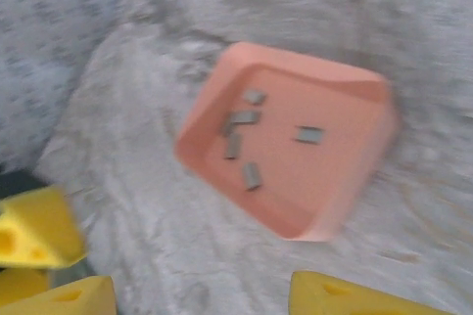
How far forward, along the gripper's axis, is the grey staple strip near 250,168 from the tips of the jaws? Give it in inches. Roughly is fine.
Measured along the approach axis, the fingertips are short of the grey staple strip near 250,168 by 10 inches.
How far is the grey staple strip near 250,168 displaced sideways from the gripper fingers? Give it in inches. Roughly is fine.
The arm's lateral step to align the jaws with the grey staple strip near 250,168 is 2 inches right.
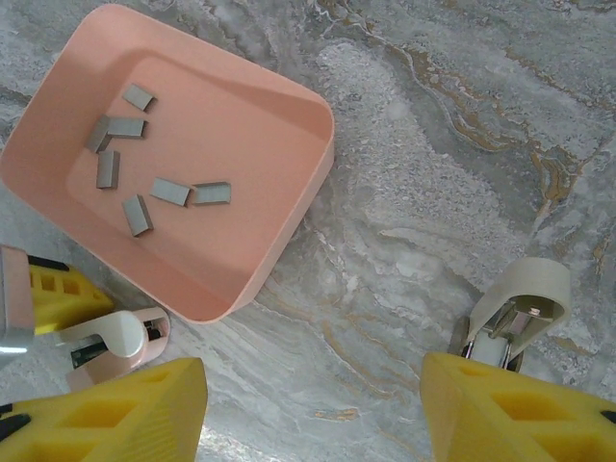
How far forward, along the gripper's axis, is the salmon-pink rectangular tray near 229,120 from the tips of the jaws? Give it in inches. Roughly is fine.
Measured along the approach axis, the fingertips are short of the salmon-pink rectangular tray by 7 inches.
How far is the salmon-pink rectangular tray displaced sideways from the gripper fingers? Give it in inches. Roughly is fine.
The arm's lateral step to align the jaws with the salmon-pink rectangular tray is 2 inches left.
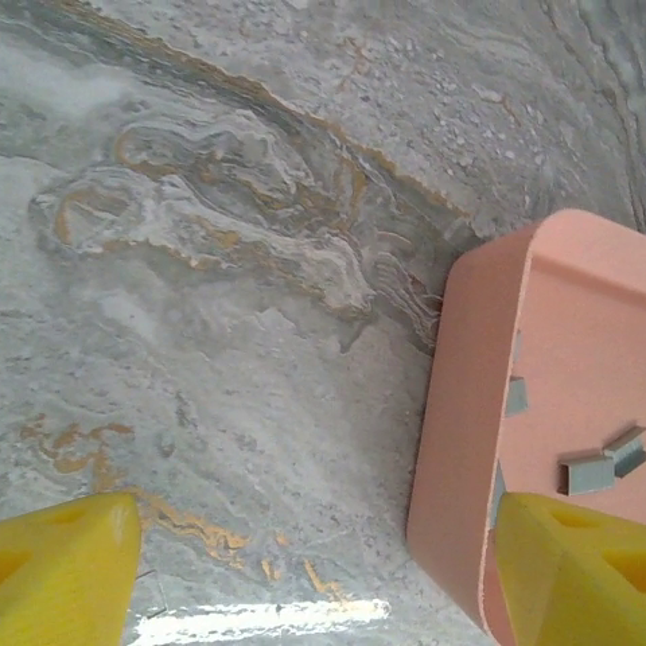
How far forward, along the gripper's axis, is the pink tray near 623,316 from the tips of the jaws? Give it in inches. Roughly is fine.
Measured along the approach axis, the fingertips are short of the pink tray by 6 inches.
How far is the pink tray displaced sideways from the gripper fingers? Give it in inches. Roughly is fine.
The arm's lateral step to align the jaws with the pink tray is 5 inches right.
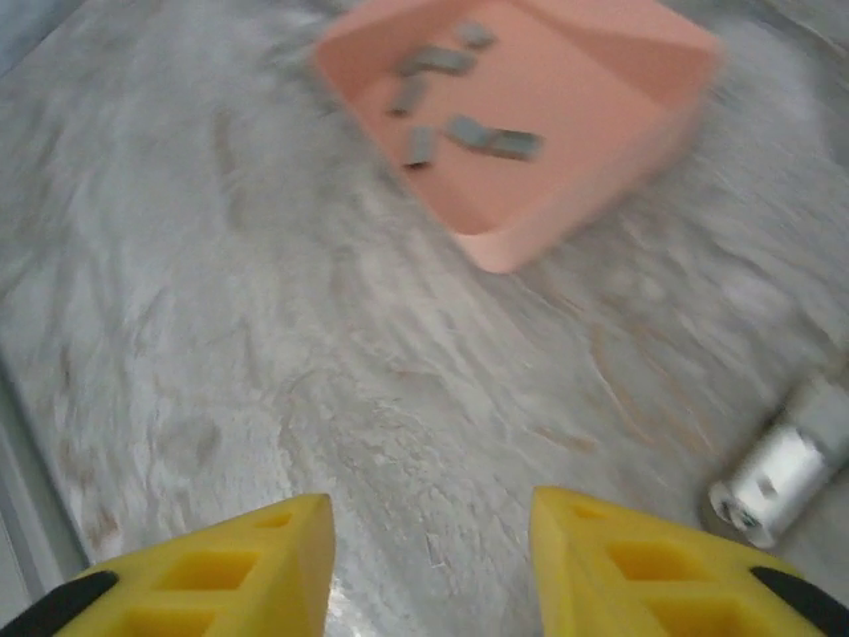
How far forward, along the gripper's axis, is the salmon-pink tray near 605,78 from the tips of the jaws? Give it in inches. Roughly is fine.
Measured along the approach axis, the fingertips are short of the salmon-pink tray by 9 inches.
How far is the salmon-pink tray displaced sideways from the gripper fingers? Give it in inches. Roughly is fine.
The arm's lateral step to align the jaws with the salmon-pink tray is 4 inches right.
